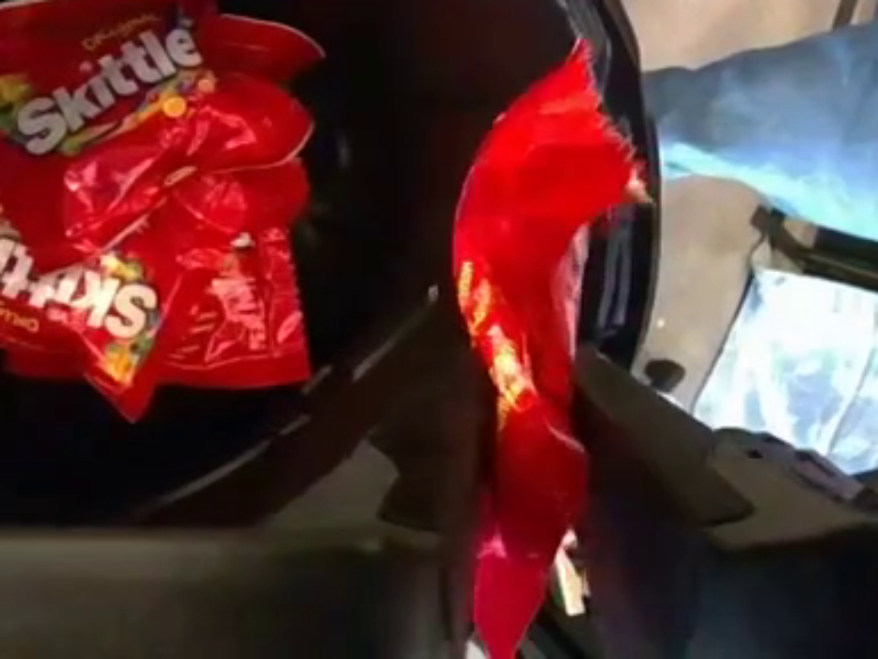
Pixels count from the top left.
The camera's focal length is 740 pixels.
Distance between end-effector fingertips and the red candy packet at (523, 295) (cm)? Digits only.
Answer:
2.4
